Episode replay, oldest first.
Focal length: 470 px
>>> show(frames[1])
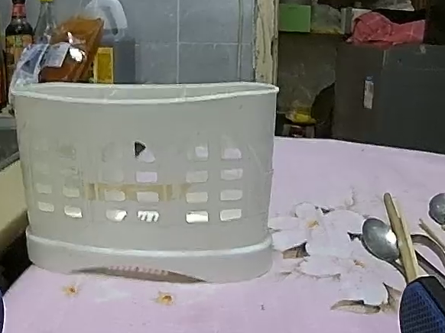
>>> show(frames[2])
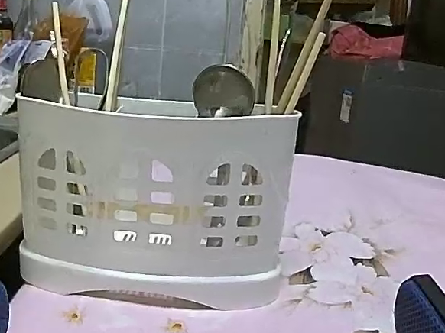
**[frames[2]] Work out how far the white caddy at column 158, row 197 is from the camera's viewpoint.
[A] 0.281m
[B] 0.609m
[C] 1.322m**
[A]

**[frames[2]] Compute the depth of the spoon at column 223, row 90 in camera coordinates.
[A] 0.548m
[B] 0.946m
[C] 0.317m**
[C]

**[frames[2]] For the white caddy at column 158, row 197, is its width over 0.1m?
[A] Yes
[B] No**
[A]

